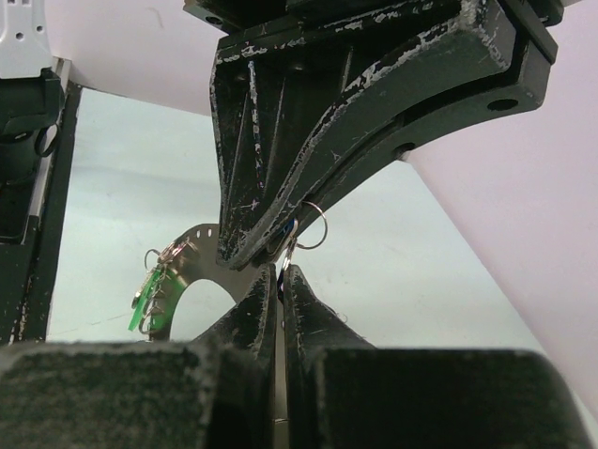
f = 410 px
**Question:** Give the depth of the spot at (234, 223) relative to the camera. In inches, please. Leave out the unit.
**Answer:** 6.1

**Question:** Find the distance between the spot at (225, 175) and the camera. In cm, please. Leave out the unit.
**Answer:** 15.7

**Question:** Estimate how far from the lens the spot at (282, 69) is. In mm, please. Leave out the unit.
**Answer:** 136

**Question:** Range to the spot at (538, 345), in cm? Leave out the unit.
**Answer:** 66.3

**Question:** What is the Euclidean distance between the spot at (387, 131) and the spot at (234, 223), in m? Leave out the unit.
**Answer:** 0.066

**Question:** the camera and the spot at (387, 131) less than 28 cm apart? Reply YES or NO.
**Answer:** YES.

